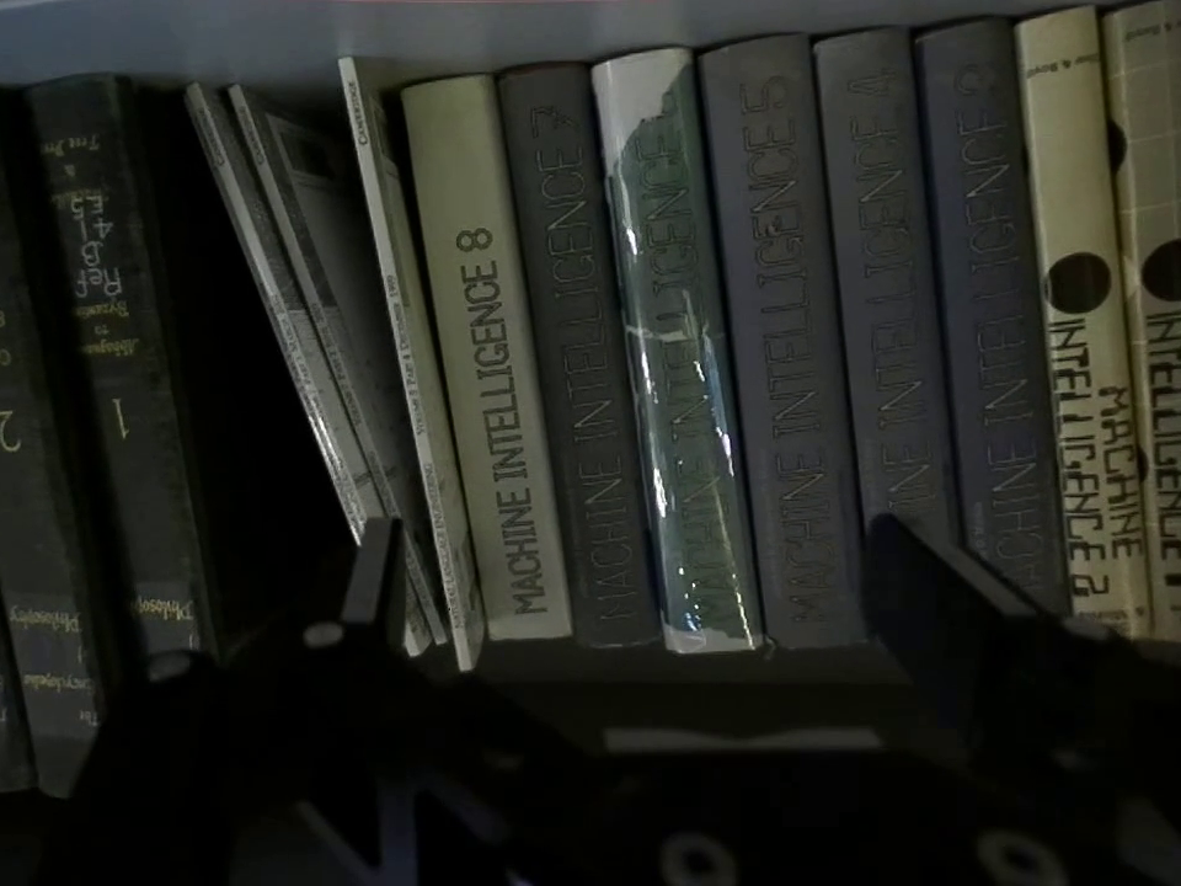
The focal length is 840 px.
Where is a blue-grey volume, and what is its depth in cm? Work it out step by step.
Pixel: (990, 309)
Edges: (943, 323), (1041, 313)
Size in the image = √((1041 - 943)² + (323 - 313)²) = 99 px
Real size ≈ 3.7 cm
Distance from the camera = focal length · real size / size in the image = 840 · 3.7 / 99 = 31.4 cm
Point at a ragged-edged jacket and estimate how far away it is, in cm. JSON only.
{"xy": [675, 358], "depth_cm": 35.4}
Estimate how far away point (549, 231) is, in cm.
35.5
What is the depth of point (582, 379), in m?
0.36
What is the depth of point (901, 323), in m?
0.34
